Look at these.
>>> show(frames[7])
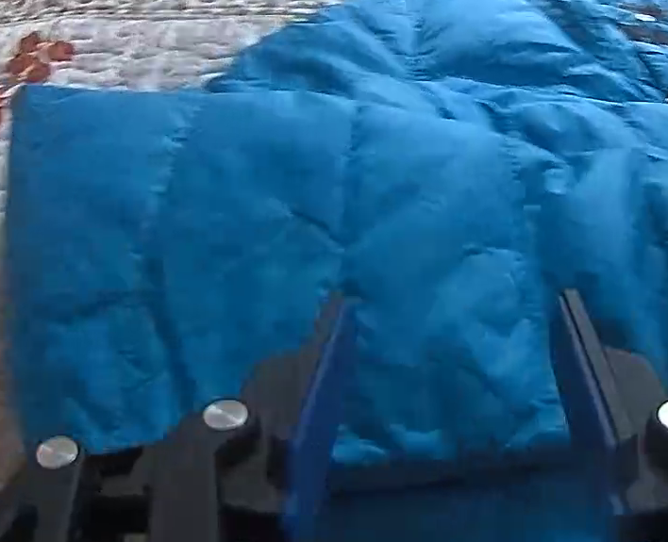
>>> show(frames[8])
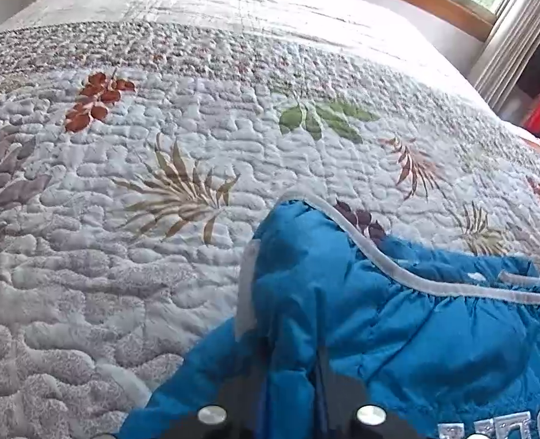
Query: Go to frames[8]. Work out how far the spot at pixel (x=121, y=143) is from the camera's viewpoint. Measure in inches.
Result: 10.4
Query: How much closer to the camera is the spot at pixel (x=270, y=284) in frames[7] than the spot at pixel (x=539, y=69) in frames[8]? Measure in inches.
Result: 58.2
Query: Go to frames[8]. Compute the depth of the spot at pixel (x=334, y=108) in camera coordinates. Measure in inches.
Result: 15.0
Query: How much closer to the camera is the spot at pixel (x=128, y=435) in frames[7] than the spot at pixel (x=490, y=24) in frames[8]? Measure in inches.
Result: 58.1
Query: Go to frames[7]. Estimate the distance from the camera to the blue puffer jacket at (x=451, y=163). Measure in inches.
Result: 8.1
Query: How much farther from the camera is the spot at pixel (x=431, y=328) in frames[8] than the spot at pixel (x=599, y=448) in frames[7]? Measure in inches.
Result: 3.6
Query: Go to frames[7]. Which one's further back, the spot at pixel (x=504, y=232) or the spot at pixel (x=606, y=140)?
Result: spot at pixel (x=606, y=140)
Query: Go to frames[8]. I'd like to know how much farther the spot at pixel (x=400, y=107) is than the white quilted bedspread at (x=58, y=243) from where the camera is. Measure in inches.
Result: 9.4
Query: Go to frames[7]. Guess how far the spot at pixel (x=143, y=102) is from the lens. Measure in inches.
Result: 9.1
